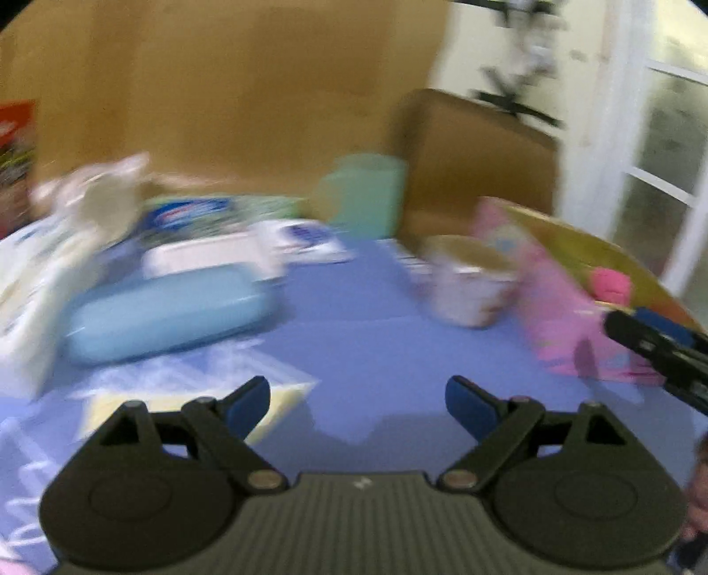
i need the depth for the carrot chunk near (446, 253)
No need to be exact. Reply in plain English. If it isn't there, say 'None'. None
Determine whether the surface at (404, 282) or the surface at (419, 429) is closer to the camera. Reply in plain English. The surface at (419, 429) is nearer.
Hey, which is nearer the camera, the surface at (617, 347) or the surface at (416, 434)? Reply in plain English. The surface at (416, 434) is nearer the lens.
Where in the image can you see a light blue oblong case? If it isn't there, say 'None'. (168, 312)
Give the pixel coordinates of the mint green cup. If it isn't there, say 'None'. (364, 194)
